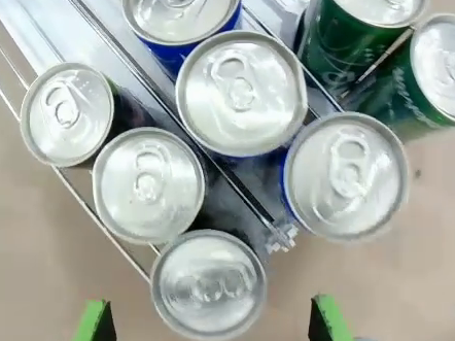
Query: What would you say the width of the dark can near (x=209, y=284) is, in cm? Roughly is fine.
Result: Just about 5 cm.
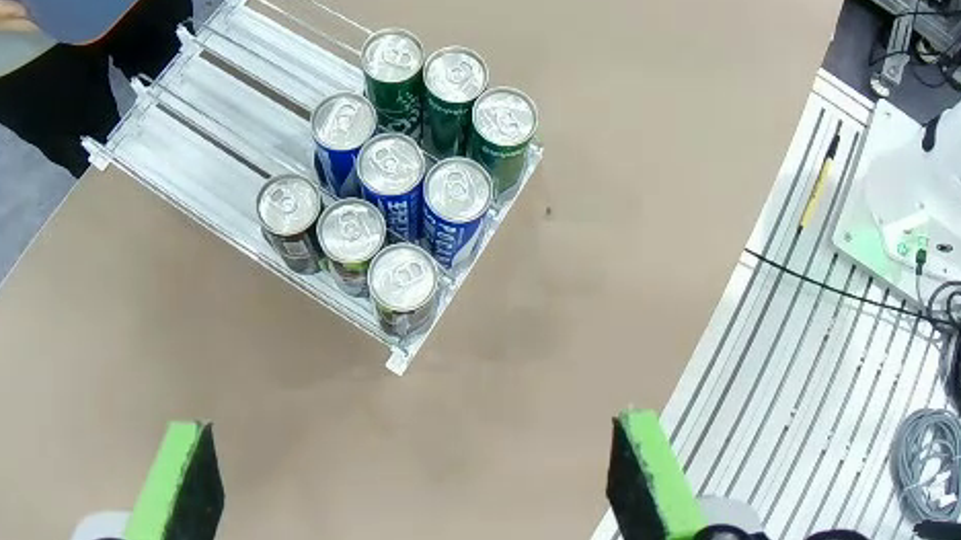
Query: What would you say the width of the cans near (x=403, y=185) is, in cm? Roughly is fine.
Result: Just about 5 cm.
